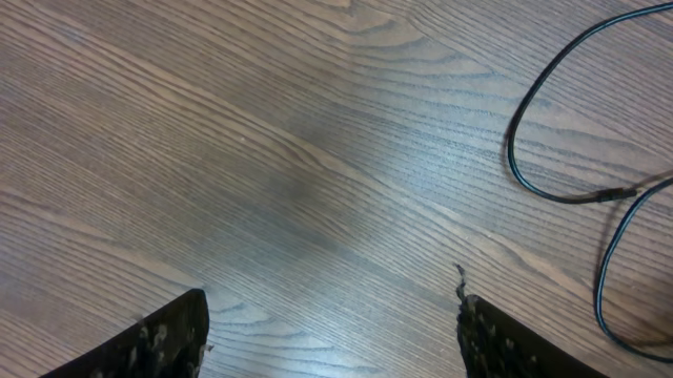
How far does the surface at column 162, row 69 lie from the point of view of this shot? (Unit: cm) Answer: Roughly 29.6 cm
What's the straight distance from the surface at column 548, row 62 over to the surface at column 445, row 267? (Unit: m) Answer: Roughly 0.194 m
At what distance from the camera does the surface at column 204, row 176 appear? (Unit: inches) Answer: Roughly 12.1 in
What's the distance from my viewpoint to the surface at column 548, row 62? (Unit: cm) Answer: Roughly 28.0 cm
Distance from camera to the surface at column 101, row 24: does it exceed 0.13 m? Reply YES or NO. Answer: YES
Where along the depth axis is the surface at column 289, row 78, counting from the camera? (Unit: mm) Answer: Roughly 292 mm
